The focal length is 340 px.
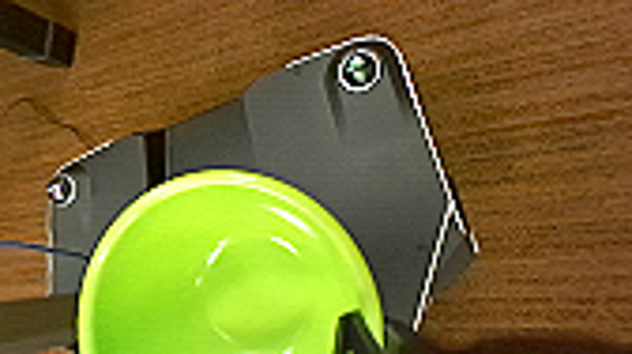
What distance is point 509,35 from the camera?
0.592m

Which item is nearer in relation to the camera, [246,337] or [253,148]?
[246,337]

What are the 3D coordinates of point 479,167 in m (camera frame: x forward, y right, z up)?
(0.600, 0.290, 0.016)

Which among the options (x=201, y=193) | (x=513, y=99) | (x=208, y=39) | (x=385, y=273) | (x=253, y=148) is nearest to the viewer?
(x=201, y=193)

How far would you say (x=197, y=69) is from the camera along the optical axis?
2.688 ft

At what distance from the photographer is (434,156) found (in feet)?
1.278

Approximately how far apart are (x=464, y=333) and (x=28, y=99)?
4.236 ft

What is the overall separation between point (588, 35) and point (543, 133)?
176 mm

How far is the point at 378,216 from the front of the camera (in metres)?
0.396

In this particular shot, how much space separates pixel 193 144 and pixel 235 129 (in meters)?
0.090

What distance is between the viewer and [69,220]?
0.593 m

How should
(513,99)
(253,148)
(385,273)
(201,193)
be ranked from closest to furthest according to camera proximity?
(201,193), (385,273), (253,148), (513,99)

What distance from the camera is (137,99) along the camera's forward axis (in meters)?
0.869

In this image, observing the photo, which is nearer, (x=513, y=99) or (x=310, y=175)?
(x=310, y=175)

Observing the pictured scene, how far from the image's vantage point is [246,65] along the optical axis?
773 millimetres

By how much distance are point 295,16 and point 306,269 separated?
2.292 ft

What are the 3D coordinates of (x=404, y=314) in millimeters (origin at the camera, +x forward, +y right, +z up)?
(359, 94, -146)

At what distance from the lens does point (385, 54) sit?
0.427m

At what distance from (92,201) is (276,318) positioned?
0.554m

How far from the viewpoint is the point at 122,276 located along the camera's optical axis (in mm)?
160

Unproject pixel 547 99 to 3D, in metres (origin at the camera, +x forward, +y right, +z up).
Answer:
(0.582, 0.399, 0.133)

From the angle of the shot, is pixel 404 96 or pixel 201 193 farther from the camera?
pixel 404 96
